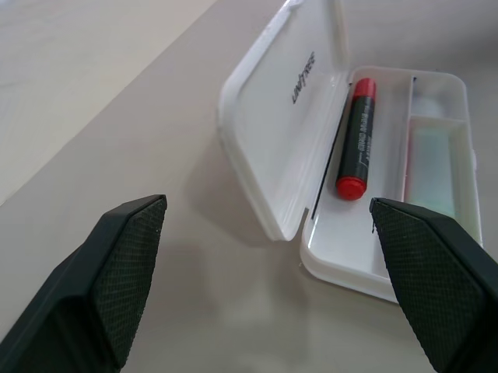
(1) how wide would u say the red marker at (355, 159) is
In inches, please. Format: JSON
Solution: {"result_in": 0.6}
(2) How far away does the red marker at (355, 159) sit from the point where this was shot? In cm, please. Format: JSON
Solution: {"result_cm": 17.8}
